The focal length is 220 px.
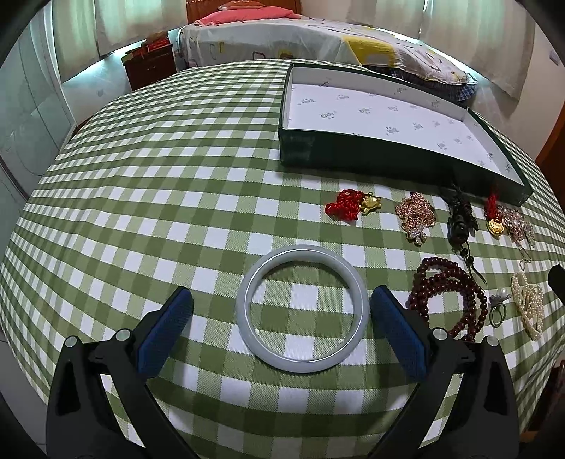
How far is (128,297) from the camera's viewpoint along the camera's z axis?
10.8cm

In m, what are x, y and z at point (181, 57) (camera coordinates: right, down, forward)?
(-0.999, -1.671, 1.465)

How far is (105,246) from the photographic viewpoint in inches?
5.01

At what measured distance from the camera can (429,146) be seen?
200mm

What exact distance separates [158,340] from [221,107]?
0.259 metres

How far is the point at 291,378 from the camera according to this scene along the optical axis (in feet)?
0.293

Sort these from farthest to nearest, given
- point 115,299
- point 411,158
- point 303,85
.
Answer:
point 303,85
point 411,158
point 115,299

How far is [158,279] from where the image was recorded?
0.383 feet

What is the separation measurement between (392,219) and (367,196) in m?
0.025

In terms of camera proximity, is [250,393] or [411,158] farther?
[411,158]

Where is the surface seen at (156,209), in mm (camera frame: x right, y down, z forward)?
(-98, -14, 147)

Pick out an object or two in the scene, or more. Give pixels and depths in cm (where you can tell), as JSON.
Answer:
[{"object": "desk", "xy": [158, 197], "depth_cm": 15.3}, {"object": "pale jade bangle", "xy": [302, 308]}]

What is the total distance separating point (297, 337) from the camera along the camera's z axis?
10.2cm

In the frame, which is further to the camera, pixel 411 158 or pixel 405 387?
pixel 411 158

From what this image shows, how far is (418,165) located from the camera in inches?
5.84

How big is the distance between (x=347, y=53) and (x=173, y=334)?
615 millimetres

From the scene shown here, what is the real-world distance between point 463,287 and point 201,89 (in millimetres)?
409

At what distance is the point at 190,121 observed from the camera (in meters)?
0.219
